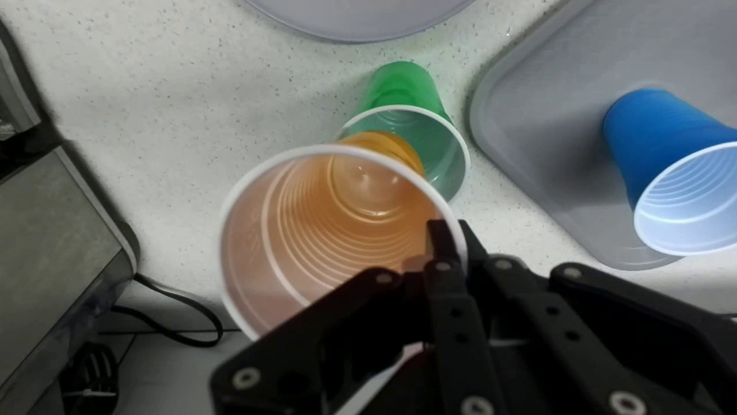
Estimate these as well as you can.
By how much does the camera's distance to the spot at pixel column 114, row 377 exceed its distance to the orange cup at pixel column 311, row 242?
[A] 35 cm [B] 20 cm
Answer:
[A] 35 cm
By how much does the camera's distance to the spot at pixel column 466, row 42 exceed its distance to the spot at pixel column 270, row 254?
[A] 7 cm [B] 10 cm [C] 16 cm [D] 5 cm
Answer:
[C] 16 cm
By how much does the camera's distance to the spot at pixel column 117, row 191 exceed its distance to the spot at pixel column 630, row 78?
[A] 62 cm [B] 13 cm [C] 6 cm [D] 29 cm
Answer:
[B] 13 cm
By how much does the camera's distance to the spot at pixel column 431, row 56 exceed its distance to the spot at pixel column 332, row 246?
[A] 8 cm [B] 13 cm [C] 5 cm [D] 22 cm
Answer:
[B] 13 cm
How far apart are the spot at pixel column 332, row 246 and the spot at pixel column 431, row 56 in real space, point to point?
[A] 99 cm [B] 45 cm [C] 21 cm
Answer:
[C] 21 cm
